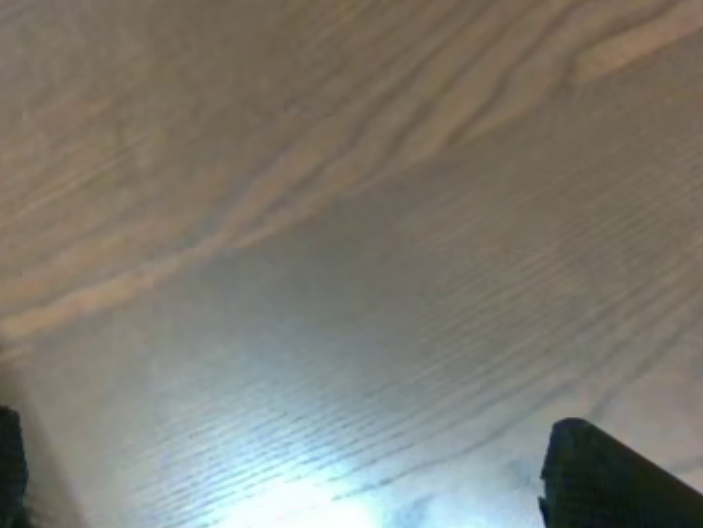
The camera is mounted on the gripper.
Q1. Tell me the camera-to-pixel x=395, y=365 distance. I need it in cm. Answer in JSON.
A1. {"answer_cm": 40.2}

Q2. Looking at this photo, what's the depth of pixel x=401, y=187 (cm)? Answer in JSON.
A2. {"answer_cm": 39.2}

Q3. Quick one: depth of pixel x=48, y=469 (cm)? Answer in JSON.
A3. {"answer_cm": 41.2}

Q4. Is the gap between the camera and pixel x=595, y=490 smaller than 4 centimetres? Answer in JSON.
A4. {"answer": false}

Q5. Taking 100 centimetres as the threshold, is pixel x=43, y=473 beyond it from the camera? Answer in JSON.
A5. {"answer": false}

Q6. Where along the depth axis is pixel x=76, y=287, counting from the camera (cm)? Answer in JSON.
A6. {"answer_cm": 40.1}

